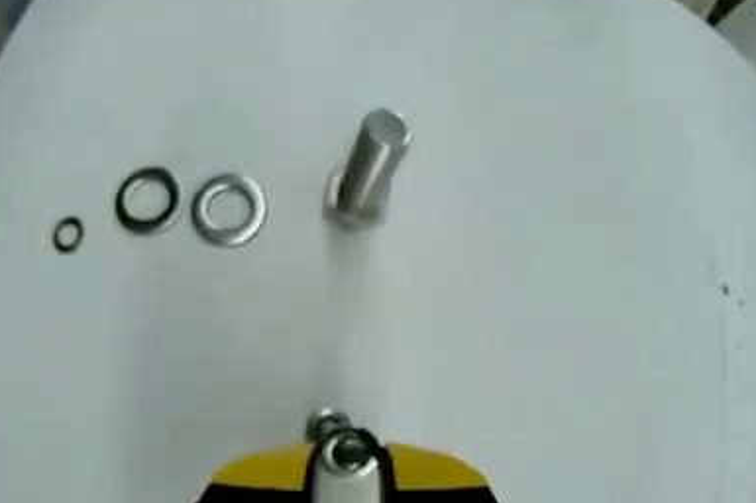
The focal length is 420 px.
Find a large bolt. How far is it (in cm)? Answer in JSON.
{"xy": [366, 167], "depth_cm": 15.2}
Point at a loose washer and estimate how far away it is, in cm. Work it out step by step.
Pixel: (228, 209)
Opposite edges: (191, 210), (266, 210)
Size in the image = 266 − 191 = 75 px
Physical size ≈ 3.6 cm
Depth = focal length × physical size ÷ size in the image = 420 × 3.6 ÷ 75 = 20.2 cm
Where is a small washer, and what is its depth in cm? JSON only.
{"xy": [346, 454], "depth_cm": 11.7}
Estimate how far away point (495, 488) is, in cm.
17.3
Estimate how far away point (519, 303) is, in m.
0.200
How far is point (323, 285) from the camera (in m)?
0.188
